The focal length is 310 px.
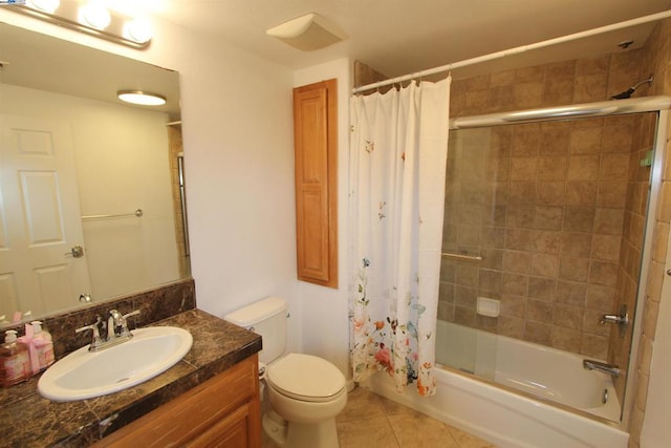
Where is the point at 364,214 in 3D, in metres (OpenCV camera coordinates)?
(0.19, -0.06, 2.01)

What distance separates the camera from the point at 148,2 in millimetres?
1326

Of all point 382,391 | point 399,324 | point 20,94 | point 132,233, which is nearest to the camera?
point 20,94

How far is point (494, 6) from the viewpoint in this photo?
141 centimetres

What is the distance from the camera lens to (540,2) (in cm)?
137

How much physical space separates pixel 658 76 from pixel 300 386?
93.5 inches

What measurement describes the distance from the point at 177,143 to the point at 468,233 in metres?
1.96

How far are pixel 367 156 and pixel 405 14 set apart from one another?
0.77 meters

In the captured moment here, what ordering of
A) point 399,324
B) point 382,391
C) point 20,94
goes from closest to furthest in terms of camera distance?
point 20,94, point 399,324, point 382,391

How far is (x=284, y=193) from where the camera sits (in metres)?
2.21

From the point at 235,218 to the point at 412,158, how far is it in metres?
1.12

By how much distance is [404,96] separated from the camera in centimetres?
178

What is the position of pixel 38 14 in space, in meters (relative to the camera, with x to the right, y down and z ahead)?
(-1.11, -0.78, 1.15)

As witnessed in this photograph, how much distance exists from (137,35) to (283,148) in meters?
0.99

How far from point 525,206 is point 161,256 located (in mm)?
2375

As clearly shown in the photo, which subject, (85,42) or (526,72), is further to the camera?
(526,72)

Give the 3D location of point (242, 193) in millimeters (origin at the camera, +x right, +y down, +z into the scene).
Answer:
(-579, -190, 1913)

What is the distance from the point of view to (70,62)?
125cm

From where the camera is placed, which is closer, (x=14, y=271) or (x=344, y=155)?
(x=14, y=271)

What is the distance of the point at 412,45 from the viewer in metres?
1.81

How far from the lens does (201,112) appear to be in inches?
65.5

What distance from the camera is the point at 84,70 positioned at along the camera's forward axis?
1.28 m

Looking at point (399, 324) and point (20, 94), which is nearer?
point (20, 94)
